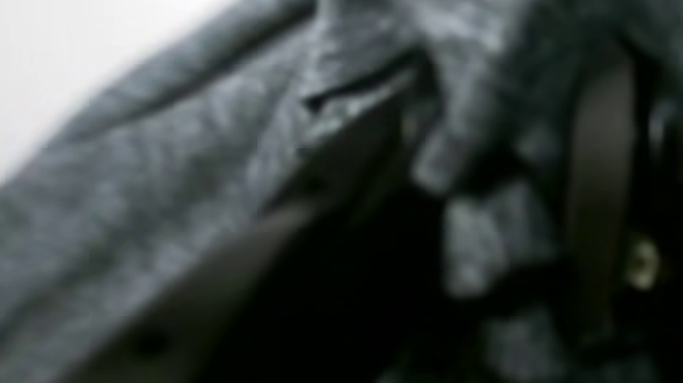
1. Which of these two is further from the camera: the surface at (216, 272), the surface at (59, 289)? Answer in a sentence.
Checking the surface at (216, 272) against the surface at (59, 289), the farther from the camera turns out to be the surface at (59, 289).
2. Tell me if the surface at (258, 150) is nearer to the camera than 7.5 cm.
no
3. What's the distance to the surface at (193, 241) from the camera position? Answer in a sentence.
Relative to the camera, the surface at (193, 241) sits at a depth of 19.2 cm.
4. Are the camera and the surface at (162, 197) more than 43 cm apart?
no
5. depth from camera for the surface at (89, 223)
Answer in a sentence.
The distance from the camera to the surface at (89, 223) is 20.0 cm.
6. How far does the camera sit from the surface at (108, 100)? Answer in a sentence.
The surface at (108, 100) has a depth from the camera of 21.3 cm.
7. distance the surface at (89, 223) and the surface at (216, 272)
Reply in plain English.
Straight-line distance, the surface at (89, 223) to the surface at (216, 272): 12.8 cm.
